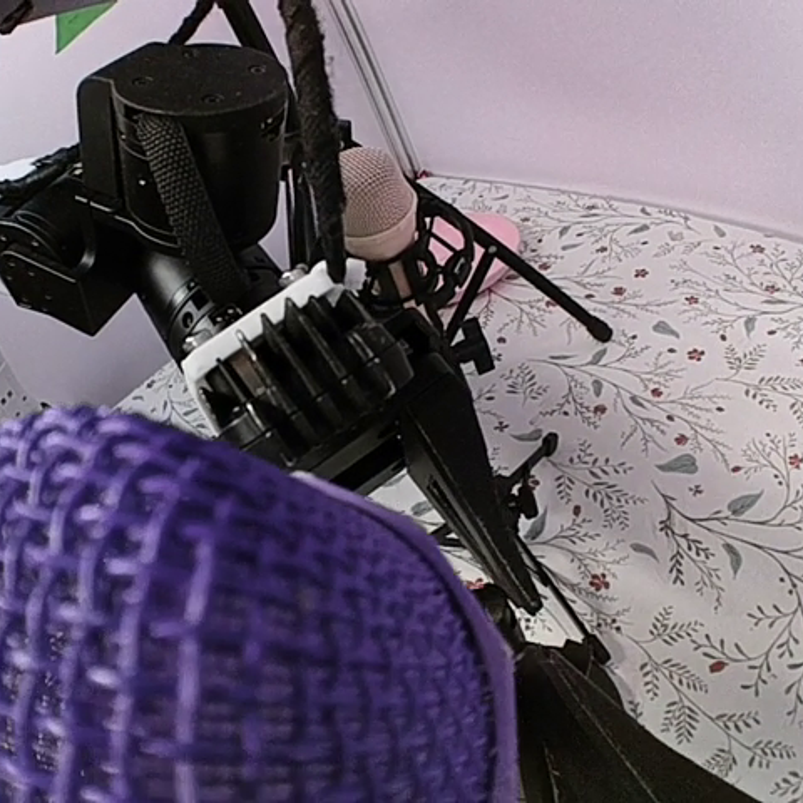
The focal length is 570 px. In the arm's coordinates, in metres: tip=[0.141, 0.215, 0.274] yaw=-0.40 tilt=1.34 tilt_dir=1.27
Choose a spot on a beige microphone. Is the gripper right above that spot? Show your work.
Beige microphone: at (378, 198)
Going straight down, the gripper lands: below the picture
Error right in the picture ≈ 0.029 m
Error up in the picture ≈ 0.237 m
Picture right, in the arm's axes = (cos(yaw), sin(yaw)) = (cos(-0.40), sin(-0.40)) = (0.921, -0.389)
Picture up, in the arm's axes = (-sin(yaw), cos(yaw)) = (0.389, 0.921)
Move = error right * picture right + error up * picture up = 0.029 * (0.921, -0.389) + 0.237 * (0.389, 0.921) = (0.119, 0.207) m
New position = tip + move = (0.141, 0.215) + (0.119, 0.207) = (0.260, 0.422) m
Length of the move = sqrt(0.119^2 + 0.207^2) = 0.239 m
Lined up (within 0.02 m)? 0.239 >= 0.02, so no
